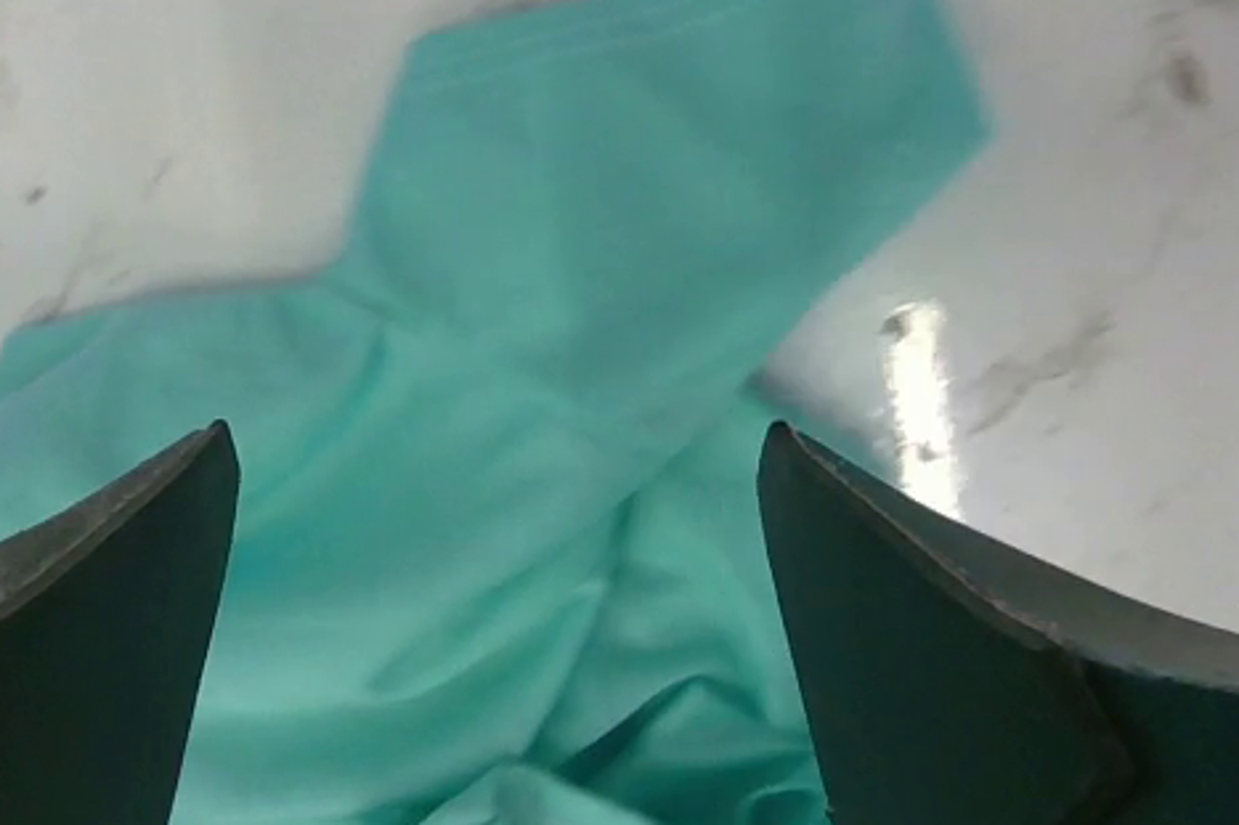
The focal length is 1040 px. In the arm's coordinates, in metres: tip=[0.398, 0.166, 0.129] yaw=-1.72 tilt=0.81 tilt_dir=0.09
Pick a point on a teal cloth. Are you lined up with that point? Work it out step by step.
Teal cloth: at (497, 720)
Going straight down, the gripper lands at: (593, 371)
Error right in the picture ≈ -0.022 m
Error up in the picture ≈ -0.082 m
Picture right, in the arm's axes = (cos(yaw), sin(yaw)) = (cos(-1.72), sin(-1.72)) = (-0.149, -0.989)
Picture up, in the arm's axes = (-sin(yaw), cos(yaw)) = (0.989, -0.149)
Move = error right * picture right + error up * picture up = -0.022 * (-0.149, -0.989) + (-0.082) * (0.989, -0.149) = (-0.078, 0.034) m
New position = tip + move = (0.398, 0.166) + (-0.078, 0.034) = (0.320, 0.200) m
Length of the move = sqrt((-0.078)^2 + 0.034^2) = 0.085 m
Lined up (within 0.02 m)? 0.085 >= 0.02, so no
